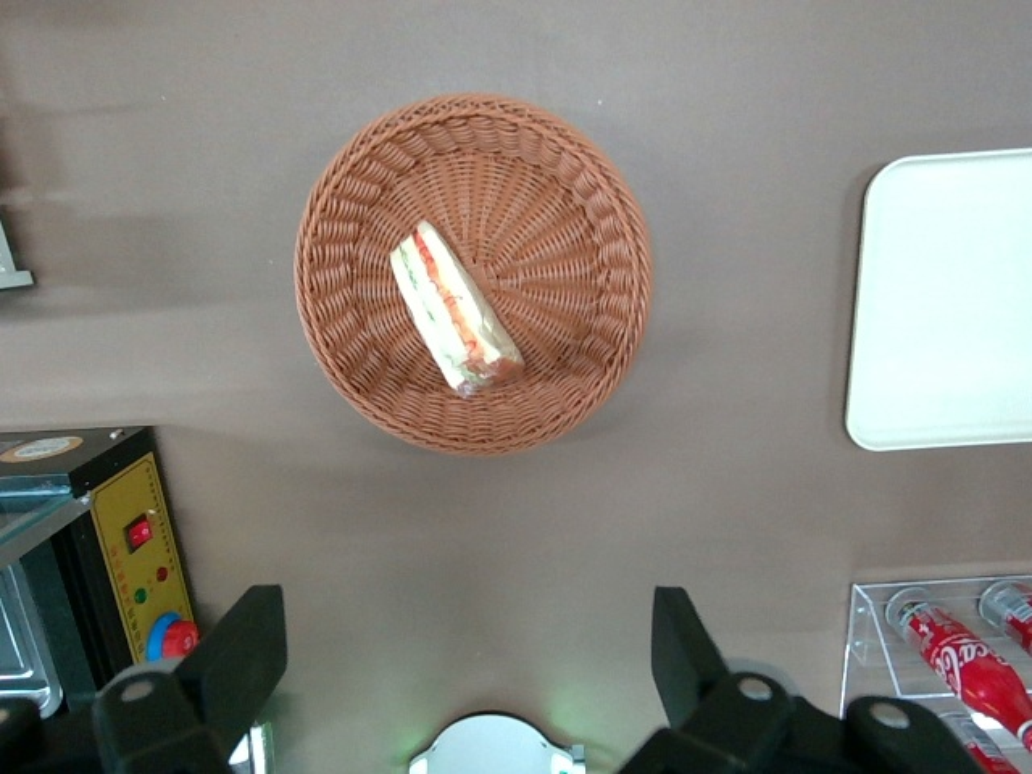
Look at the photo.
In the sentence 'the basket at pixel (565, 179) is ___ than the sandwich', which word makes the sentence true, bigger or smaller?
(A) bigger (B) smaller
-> A
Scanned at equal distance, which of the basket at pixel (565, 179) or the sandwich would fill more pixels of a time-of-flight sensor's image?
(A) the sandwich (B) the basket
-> B
